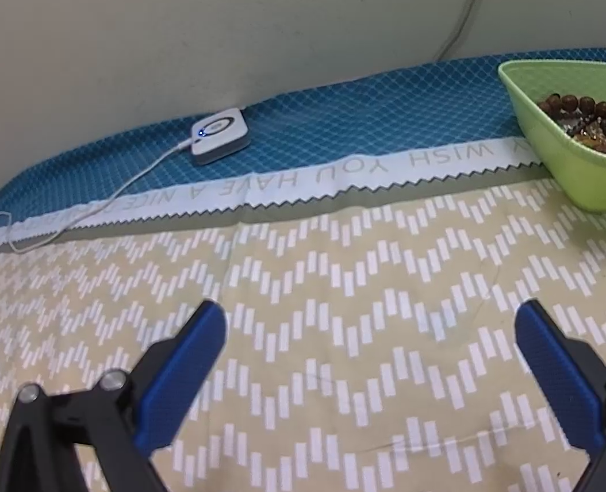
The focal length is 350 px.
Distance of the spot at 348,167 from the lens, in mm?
The depth is 250 mm.

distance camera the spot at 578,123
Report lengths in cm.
20.8 cm or so.

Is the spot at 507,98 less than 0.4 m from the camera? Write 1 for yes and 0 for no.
1

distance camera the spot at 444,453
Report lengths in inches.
4.5 in from the camera.

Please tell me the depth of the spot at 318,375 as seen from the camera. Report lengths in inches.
It's about 6.1 in away.

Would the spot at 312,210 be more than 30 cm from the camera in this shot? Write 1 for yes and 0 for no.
0

